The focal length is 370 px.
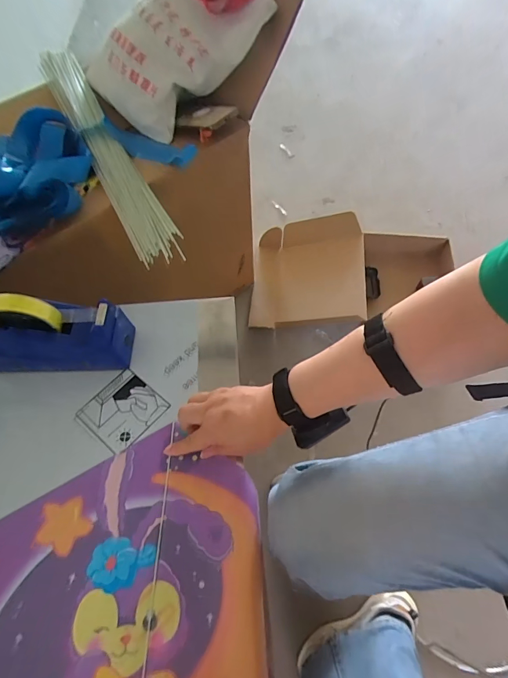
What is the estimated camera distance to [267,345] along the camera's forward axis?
3.592 ft

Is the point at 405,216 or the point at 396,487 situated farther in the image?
the point at 405,216

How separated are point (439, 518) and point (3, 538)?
47.8 centimetres

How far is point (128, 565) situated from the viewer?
41.4 centimetres

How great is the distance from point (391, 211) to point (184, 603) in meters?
1.18

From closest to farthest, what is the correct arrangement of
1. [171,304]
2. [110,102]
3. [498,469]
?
[498,469] → [171,304] → [110,102]

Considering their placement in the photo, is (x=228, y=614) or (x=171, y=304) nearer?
(x=228, y=614)

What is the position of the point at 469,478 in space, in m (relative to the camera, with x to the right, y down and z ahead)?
(0.210, 0.136, 0.360)

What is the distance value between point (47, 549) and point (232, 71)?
79.6 centimetres

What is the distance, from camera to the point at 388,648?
1.898ft

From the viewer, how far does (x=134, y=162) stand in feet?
2.16

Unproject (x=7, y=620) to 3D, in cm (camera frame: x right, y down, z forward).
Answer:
(-26.3, 30.0, 39.4)

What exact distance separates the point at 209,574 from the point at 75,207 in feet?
1.85

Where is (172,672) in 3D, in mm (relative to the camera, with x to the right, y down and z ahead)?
(-81, 332, 368)

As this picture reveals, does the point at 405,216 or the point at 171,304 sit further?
the point at 405,216

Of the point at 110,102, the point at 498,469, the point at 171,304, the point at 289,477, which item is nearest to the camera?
the point at 498,469

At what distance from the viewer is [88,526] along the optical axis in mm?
433

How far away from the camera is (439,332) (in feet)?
1.06

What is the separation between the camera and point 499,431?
1.271 feet

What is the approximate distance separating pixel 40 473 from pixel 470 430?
51.8cm

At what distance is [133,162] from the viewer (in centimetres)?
65.9

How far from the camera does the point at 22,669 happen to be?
37.4 cm
